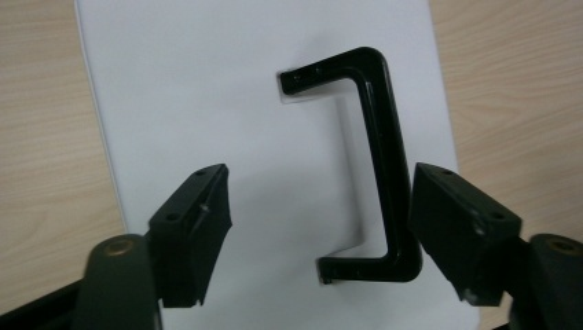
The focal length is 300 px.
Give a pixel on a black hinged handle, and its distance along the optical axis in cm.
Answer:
[377,162], 13.3 cm

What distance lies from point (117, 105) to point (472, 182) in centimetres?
35.0

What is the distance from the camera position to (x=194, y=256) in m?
0.07

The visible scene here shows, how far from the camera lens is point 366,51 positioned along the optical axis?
12.6 cm

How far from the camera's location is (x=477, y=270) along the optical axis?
7.2 cm

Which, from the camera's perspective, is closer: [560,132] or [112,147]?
[112,147]

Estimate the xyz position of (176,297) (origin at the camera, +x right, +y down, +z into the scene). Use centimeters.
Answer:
(-2.8, 3.2, 7.3)

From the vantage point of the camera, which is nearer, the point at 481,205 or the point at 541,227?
the point at 481,205

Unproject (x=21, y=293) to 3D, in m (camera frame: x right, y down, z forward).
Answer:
(-0.233, 0.111, 0.256)

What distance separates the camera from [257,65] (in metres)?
0.15

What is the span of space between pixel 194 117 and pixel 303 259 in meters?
0.09

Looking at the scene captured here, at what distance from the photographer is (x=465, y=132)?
1.085 ft

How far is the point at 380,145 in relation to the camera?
13.1 cm

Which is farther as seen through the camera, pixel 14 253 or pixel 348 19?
pixel 14 253

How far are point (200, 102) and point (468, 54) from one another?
315 millimetres

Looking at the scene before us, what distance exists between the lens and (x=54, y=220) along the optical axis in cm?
25.8

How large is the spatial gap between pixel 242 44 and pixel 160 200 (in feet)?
0.28

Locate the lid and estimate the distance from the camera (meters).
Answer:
(241, 112), 0.145 meters

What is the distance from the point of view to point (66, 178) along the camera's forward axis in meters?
0.26
